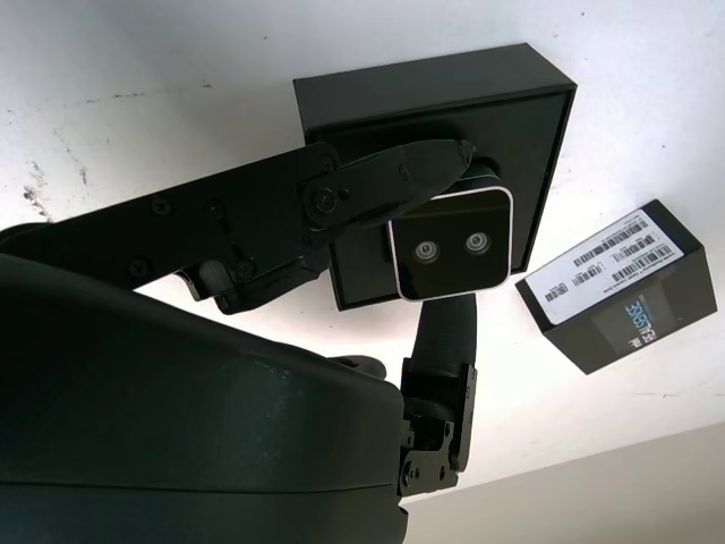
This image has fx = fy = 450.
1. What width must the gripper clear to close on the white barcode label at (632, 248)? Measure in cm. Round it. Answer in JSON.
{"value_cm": 3}
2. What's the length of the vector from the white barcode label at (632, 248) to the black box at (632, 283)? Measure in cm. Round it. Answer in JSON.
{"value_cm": 2}
